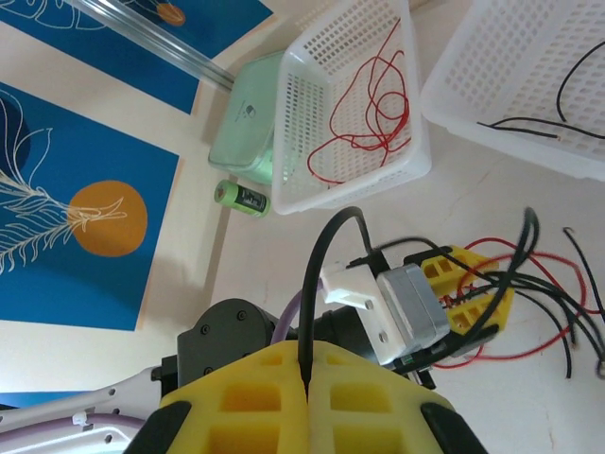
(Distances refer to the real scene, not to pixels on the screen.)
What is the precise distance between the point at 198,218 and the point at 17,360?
44.6cm

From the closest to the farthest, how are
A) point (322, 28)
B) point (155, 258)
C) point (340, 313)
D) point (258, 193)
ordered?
1. point (340, 313)
2. point (322, 28)
3. point (258, 193)
4. point (155, 258)

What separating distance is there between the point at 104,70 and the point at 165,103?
14.0 centimetres

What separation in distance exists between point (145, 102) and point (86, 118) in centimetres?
13.4

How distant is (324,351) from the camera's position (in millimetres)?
85

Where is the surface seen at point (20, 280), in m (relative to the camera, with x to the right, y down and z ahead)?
(-0.510, 0.097, 0.668)

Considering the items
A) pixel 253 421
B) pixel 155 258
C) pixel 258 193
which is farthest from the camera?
pixel 155 258

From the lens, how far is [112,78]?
2.583 feet

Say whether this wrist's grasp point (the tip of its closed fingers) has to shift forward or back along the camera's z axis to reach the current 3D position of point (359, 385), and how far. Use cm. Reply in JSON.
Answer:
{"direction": "back", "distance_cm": 2.2}

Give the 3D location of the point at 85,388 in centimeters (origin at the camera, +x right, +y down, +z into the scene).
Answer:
(-42.9, 32.1, 73.3)

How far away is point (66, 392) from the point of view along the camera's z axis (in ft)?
2.334

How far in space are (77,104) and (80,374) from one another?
53.8 cm

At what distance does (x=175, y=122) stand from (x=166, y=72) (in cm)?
11.8

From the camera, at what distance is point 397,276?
0.669ft

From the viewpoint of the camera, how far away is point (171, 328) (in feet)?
2.825

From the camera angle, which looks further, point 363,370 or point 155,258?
point 155,258

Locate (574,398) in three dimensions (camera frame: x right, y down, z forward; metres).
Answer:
(0.254, 0.159, 0.341)

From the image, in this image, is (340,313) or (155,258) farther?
(155,258)

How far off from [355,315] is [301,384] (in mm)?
211

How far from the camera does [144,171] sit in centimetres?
82.9

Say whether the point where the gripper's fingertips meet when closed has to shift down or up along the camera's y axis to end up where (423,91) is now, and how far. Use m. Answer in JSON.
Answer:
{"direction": "up", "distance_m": 0.192}

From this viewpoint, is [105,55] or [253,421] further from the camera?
[105,55]

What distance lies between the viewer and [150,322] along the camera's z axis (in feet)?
2.717

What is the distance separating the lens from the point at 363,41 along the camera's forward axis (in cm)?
65.0

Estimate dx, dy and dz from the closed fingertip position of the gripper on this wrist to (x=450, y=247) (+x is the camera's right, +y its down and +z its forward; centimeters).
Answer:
(11.1, -1.8, 18.4)

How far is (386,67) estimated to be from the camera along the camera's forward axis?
2.051ft

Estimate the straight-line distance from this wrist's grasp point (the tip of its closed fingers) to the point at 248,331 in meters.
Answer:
0.138
